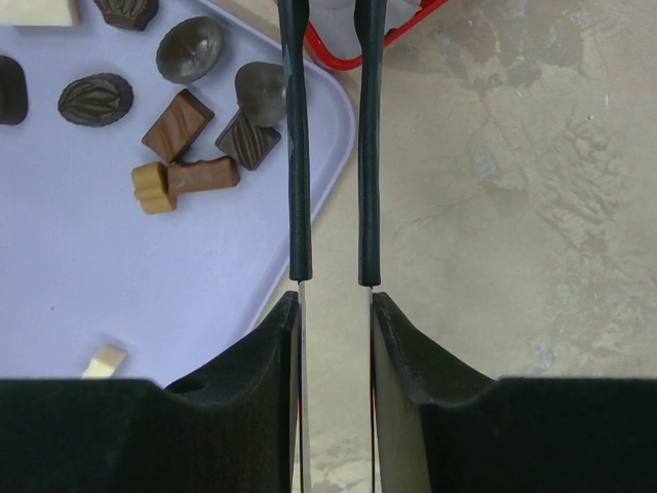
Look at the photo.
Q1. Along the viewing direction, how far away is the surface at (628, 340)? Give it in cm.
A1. 33.0

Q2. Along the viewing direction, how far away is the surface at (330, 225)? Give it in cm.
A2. 27.7

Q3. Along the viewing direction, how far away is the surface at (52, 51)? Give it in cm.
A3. 22.8

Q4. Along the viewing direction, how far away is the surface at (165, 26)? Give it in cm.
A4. 22.7

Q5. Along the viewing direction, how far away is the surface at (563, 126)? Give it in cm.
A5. 26.6

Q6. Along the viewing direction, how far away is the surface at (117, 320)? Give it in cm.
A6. 28.5

